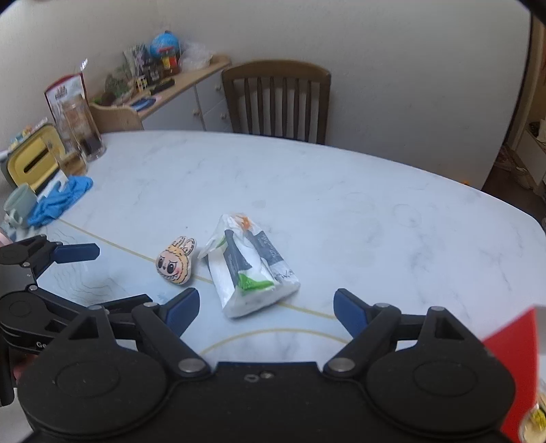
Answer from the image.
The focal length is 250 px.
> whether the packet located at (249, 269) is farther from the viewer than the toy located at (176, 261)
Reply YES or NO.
NO.
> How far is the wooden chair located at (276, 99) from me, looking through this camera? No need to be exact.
970 millimeters.
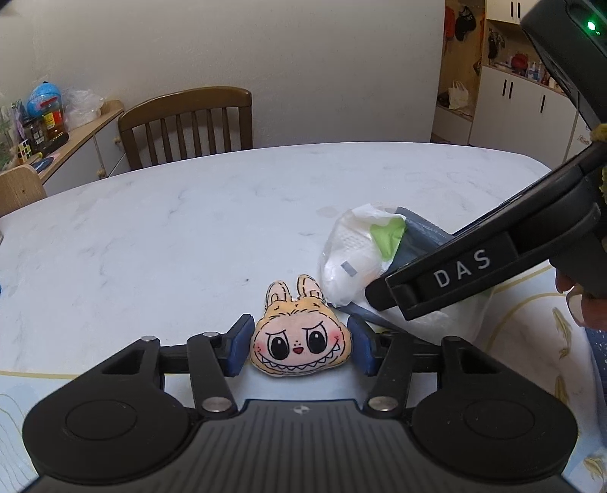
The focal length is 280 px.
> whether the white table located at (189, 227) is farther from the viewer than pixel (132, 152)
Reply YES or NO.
NO.
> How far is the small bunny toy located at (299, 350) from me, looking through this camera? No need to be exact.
133 millimeters.
